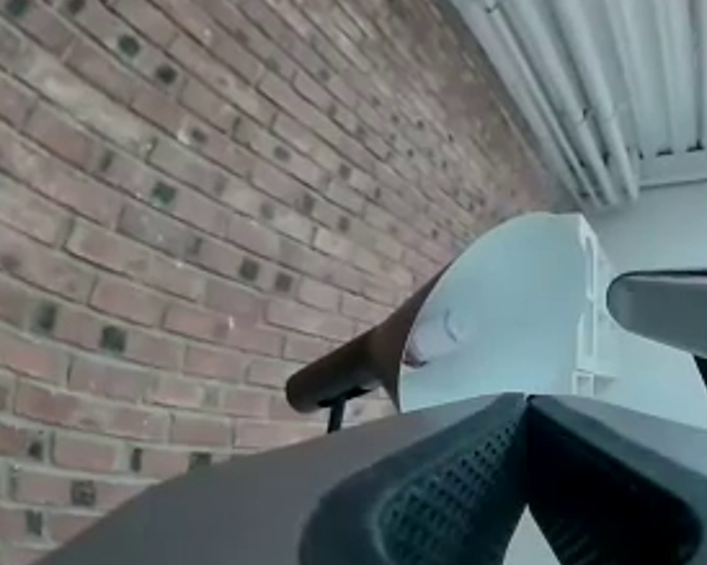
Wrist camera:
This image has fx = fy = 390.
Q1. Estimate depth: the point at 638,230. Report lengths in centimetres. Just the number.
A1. 220.7

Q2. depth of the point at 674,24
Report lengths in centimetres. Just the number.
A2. 118.0

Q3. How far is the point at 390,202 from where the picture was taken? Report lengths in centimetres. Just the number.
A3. 105.6

